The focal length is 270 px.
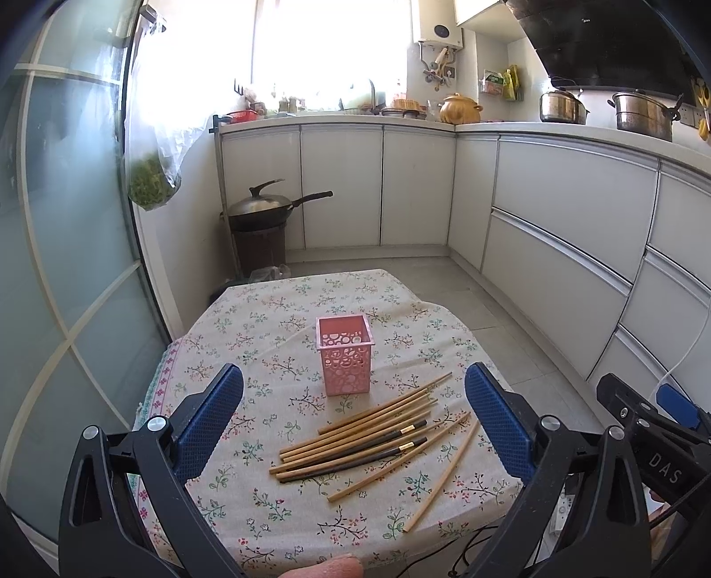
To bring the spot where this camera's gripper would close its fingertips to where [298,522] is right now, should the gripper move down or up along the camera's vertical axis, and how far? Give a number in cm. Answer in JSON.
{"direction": "down", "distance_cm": 22.4}

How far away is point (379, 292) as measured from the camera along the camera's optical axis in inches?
26.11

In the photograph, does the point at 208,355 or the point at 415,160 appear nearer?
the point at 208,355

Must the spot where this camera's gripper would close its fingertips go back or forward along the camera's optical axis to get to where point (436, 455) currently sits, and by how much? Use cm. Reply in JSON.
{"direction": "forward", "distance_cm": 16.9}

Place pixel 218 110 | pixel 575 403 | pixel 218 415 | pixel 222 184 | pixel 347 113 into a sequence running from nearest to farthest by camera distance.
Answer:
pixel 218 415, pixel 575 403, pixel 222 184, pixel 218 110, pixel 347 113

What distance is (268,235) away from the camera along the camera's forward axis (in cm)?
108.9

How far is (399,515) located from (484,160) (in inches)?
49.77

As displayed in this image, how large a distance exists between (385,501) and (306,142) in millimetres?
1341

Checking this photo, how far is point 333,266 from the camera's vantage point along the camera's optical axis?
4.716 feet

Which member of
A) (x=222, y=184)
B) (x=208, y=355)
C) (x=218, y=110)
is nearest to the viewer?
(x=208, y=355)

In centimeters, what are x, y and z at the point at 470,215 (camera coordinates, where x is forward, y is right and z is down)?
(122.9, 56.4, -36.9)

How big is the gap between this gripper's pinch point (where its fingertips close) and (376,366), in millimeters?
337

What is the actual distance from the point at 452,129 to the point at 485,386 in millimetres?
1457

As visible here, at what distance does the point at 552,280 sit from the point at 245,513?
3.180 feet

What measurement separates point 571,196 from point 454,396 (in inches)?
27.22

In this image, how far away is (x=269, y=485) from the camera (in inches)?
10.20

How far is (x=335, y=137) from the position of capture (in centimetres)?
116.4

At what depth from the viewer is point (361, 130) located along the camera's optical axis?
1162mm

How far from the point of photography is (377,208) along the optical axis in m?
1.37

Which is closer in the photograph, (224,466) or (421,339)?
(224,466)

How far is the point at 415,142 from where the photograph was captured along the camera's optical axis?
121.3 cm

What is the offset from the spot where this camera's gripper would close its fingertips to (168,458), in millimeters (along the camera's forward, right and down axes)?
(-76, -54, 14)

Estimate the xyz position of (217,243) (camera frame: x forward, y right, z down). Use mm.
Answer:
(1121, -626, -212)

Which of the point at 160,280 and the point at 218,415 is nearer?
the point at 218,415

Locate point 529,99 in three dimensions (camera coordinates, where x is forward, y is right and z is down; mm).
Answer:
(1116, 1069, -1176)

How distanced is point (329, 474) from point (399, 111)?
62.74 inches

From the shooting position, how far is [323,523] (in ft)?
0.72
